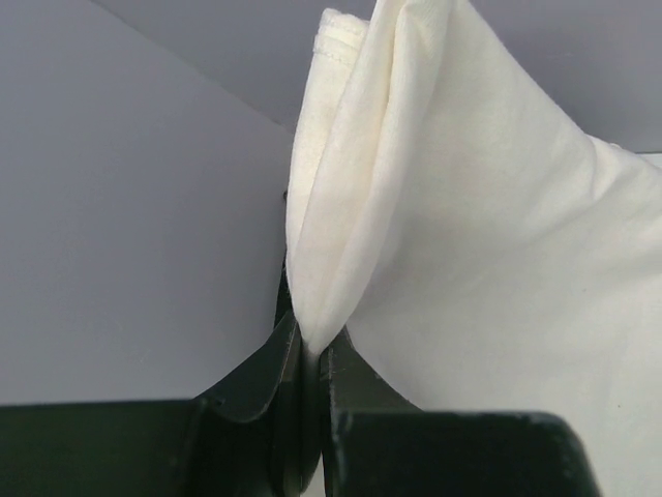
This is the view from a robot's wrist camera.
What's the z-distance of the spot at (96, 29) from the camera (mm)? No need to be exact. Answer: roughly 238mm
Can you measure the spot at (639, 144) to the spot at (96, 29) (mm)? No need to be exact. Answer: roughly 346mm
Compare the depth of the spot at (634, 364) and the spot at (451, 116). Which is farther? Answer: the spot at (634, 364)
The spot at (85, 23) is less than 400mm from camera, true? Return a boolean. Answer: true
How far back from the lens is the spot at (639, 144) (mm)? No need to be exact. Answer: roughly 258mm
